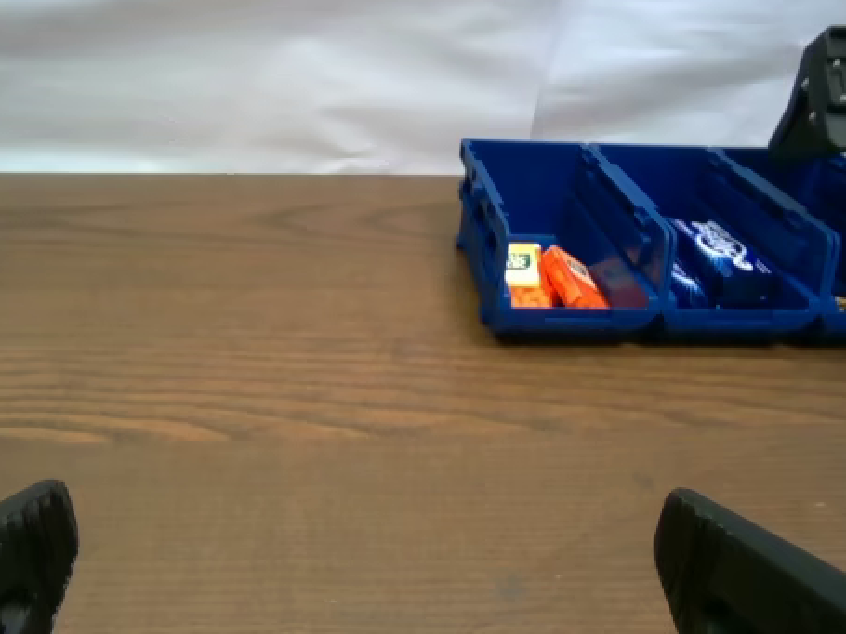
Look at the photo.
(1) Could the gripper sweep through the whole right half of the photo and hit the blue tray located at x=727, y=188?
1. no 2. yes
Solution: 2
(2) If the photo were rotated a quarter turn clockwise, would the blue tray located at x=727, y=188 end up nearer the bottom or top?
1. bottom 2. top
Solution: 1
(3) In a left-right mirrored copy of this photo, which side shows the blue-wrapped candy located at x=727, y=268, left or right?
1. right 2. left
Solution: 2
